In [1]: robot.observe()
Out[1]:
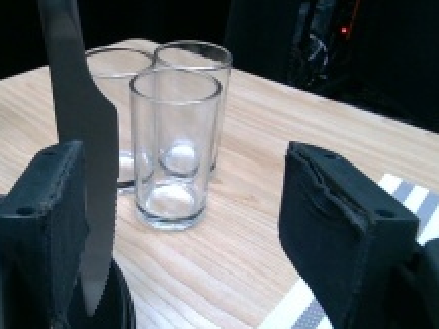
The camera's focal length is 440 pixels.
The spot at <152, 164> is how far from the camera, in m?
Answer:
0.31 meters
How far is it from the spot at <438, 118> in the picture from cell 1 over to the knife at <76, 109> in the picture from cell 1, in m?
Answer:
1.70 meters
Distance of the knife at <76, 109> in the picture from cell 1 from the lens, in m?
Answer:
0.14 meters
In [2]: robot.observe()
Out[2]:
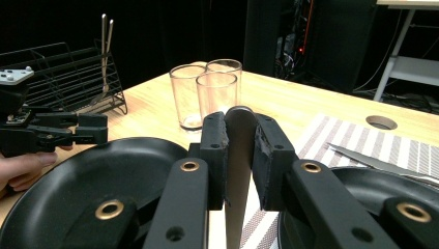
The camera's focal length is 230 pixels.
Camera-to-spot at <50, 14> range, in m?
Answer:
0.96 meters
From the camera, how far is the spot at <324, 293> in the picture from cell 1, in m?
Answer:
0.09 meters
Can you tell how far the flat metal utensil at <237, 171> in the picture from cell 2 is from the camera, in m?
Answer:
0.12 meters
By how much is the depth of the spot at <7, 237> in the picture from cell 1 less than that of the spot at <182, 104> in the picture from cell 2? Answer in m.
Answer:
0.31 meters
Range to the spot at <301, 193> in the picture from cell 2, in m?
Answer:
0.06 meters
